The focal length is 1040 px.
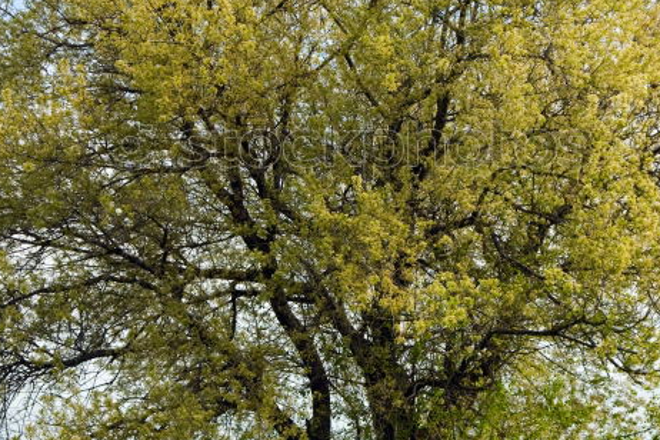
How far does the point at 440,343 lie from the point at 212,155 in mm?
4817

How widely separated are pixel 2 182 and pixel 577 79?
9.31 metres

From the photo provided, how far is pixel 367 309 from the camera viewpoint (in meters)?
15.1

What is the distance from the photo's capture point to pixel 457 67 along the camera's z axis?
1580 centimetres

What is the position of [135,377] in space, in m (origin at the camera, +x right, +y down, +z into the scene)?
(-3.13, 2.52, 16.92)

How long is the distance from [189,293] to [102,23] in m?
4.78

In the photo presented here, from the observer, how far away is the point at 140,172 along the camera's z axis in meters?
17.1

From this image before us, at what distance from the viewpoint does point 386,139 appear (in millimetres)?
16344

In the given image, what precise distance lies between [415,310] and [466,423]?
2.04 metres

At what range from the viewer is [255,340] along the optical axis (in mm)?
16562

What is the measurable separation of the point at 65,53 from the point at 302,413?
26.5 ft

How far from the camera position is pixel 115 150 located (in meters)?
17.2

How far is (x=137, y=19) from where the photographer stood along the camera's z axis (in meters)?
15.0

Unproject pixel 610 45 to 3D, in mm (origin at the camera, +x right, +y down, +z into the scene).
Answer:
(4319, -2693, 15734)

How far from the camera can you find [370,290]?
13.9 m

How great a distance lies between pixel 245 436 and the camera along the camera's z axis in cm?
1567

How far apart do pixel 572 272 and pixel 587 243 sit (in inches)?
36.7

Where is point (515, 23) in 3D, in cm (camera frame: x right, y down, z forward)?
(284, -302, 1570)
